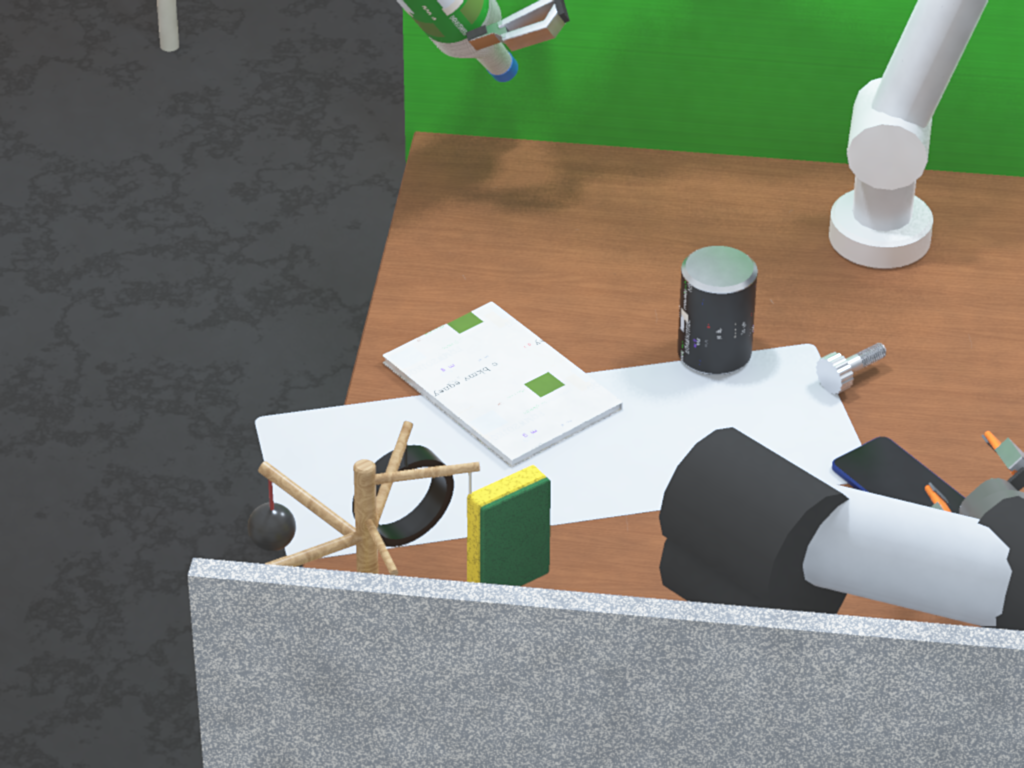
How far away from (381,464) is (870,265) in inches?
27.84

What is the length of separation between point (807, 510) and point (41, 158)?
2204mm

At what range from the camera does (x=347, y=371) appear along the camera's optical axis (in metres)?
4.096

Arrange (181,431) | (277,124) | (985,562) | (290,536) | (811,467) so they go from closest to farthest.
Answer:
1. (985,562)
2. (290,536)
3. (811,467)
4. (181,431)
5. (277,124)

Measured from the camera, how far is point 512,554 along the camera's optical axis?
266.5cm

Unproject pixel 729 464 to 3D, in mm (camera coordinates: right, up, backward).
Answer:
(177, -65, -2544)

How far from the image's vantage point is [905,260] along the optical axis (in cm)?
321.6

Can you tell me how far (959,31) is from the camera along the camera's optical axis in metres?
3.053

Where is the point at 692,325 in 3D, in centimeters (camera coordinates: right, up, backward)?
(17.6, 5.7, -305.3)

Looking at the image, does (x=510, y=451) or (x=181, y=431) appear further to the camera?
(x=181, y=431)

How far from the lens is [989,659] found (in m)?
2.328

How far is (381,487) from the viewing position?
2681 millimetres

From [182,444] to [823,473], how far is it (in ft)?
4.057

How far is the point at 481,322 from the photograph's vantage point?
3.132m

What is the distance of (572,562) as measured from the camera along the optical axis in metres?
2.875

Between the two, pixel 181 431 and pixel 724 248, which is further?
pixel 181 431

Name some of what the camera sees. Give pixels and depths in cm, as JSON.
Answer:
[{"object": "ball", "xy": [271, 527], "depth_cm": 271.9}, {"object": "sponge", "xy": [509, 529], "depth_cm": 264.4}]

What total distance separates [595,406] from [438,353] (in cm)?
17.4
